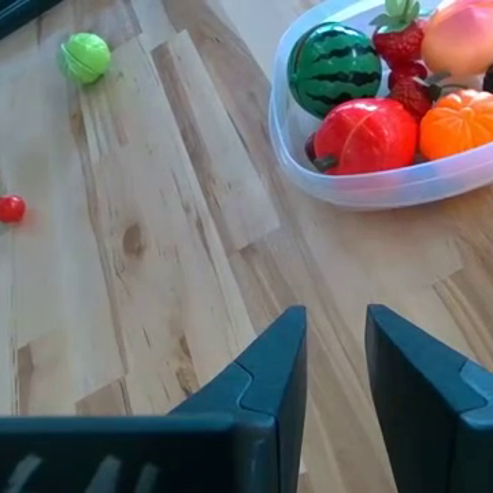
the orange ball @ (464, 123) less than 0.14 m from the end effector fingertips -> No
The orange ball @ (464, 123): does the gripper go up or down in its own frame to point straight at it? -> Up
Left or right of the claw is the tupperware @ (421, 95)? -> Right
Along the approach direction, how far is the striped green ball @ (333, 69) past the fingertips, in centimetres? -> 21.6 cm
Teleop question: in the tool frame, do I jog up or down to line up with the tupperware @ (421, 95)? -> Up
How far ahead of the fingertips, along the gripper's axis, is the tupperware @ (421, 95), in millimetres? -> 202 mm
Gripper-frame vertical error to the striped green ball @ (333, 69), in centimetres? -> Up by 6.4 cm
